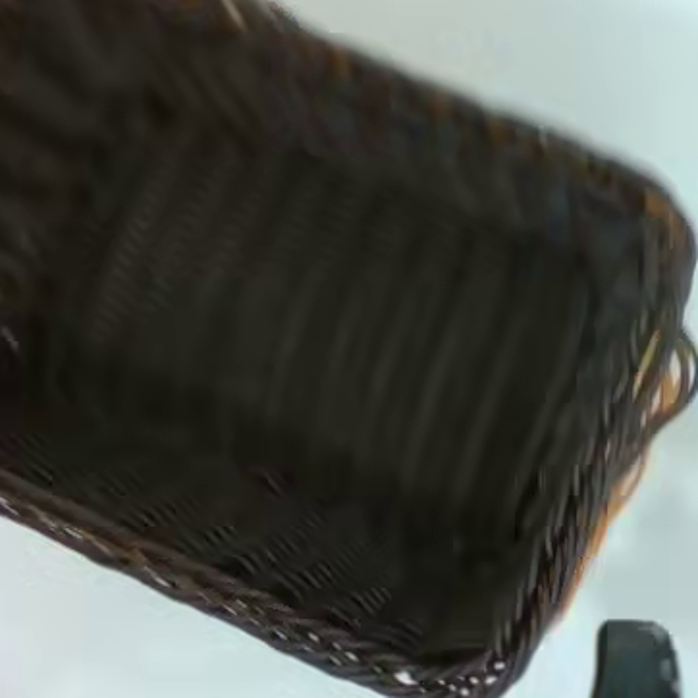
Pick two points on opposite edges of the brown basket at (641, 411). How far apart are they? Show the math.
True size ≈ 20.8 cm
Edges: (147, 583), (384, 63)
Size in the image = sqrt((384 - 147)^2 + (583 - 63)^2) = 571 px
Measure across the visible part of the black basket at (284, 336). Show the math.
True size ≈ 20.7 cm
Edges: (148, 582), (383, 64)
Size in the image = sqrt((383 - 148)^2 + (582 - 64)^2) = 569 px
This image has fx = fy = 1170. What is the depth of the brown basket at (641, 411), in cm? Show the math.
Depth = focal length * true size / size in the image = 1170 * 20.8 / 571 = 42.6 cm
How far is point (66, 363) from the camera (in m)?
0.54
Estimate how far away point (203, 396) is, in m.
0.53
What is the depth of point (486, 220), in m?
0.52
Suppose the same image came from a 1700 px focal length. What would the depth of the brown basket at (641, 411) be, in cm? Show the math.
Depth = focal length * true size / size in the image = 1700 * 20.8 / 571 = 61.9 cm
